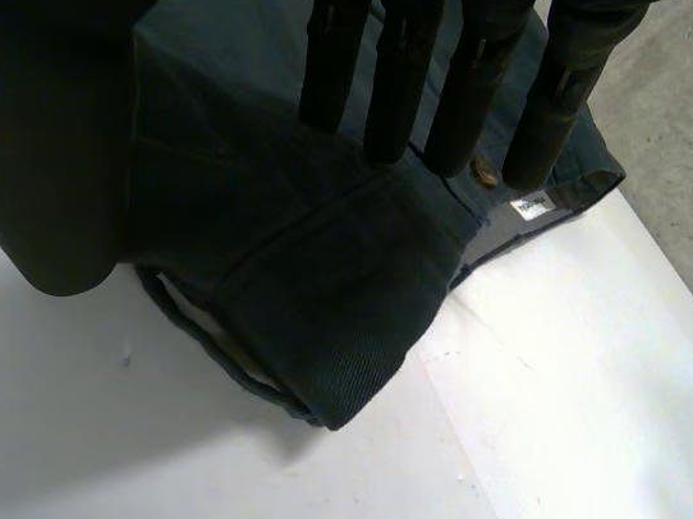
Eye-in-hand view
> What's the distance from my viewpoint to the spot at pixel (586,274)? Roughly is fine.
14 in
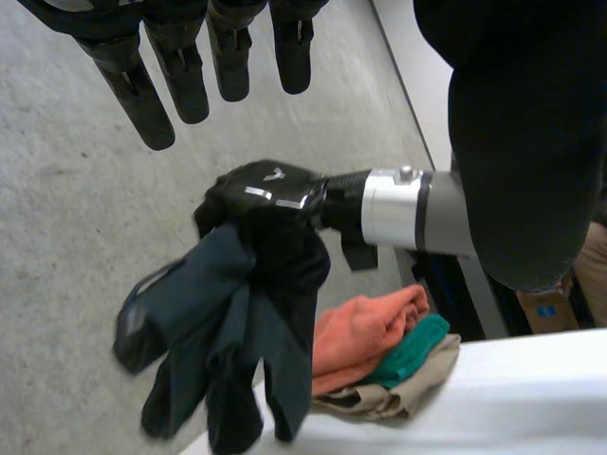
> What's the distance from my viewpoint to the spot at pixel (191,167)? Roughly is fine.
36 in
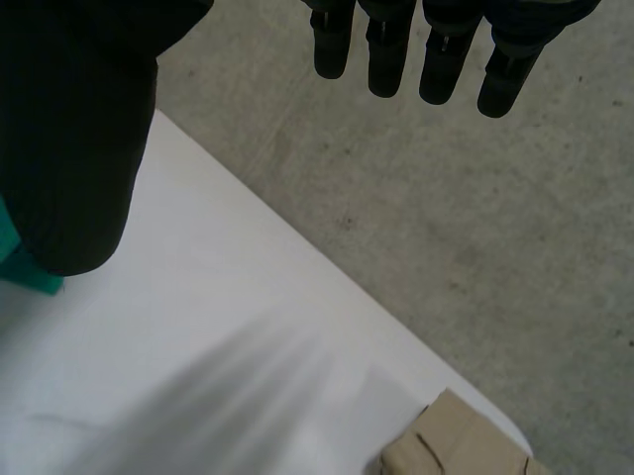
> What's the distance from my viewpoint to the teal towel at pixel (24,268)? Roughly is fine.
11 in
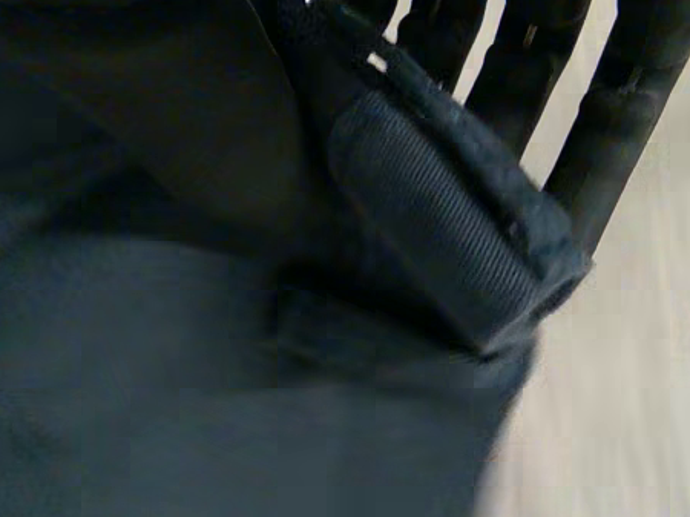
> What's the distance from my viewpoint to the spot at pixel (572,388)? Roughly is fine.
22 in
